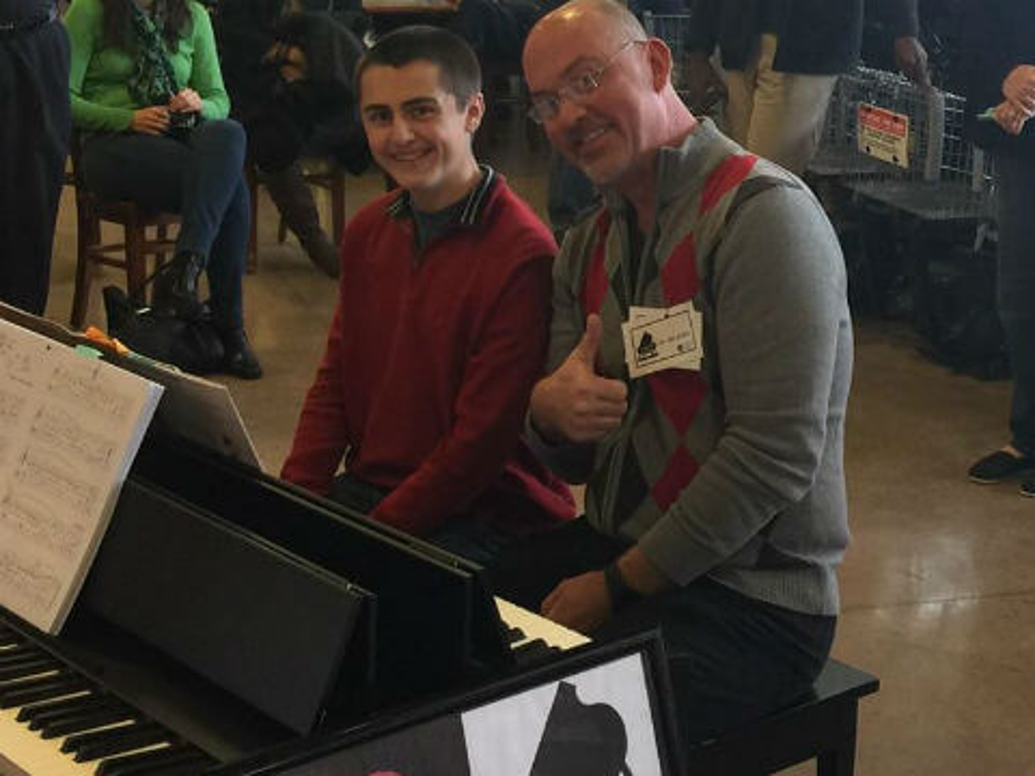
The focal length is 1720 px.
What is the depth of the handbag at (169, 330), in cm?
452.5
